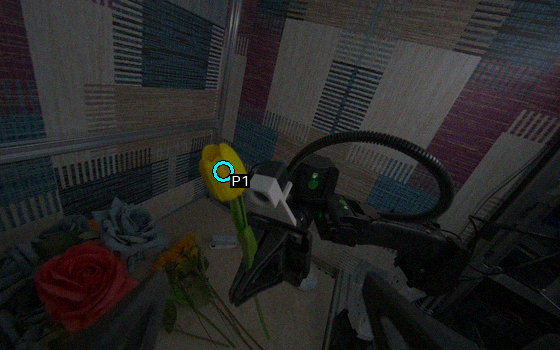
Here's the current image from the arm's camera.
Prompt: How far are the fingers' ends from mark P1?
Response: 78mm.

